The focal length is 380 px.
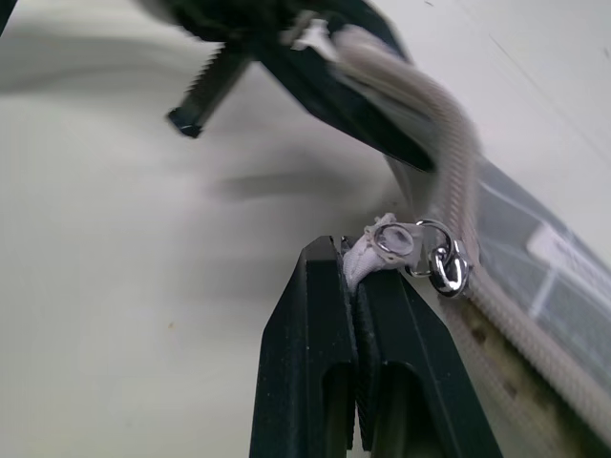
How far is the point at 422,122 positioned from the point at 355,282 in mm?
58

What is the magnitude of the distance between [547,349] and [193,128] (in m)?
0.14

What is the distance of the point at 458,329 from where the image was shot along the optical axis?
8.1 centimetres

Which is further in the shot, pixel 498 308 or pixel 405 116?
pixel 405 116

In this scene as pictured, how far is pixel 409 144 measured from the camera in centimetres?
11.9

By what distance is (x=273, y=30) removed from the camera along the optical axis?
0.398 ft

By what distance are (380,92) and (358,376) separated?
7.6 centimetres

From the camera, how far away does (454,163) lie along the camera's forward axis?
3.74 inches

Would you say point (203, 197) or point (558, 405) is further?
point (203, 197)

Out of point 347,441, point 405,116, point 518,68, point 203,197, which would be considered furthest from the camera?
point 518,68

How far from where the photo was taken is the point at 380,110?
11.6cm

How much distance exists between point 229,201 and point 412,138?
0.08 m

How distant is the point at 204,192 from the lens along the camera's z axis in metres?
0.17

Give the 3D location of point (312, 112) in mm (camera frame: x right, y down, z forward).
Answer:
(4, -39, 126)

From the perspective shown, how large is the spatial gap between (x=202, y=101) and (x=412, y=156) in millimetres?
87

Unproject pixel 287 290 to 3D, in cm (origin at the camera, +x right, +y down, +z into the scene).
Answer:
(-0.2, 1.2, 7.3)

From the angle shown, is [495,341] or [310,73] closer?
[495,341]

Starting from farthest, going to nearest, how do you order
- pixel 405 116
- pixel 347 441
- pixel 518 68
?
pixel 518 68
pixel 405 116
pixel 347 441

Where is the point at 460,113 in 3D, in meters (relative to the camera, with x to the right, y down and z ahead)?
(0.042, -0.031, 0.099)

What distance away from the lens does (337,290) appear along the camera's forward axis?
0.07m

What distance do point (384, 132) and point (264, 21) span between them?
0.176 ft

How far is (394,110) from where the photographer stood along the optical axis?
11.0cm

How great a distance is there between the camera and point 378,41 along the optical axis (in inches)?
4.19
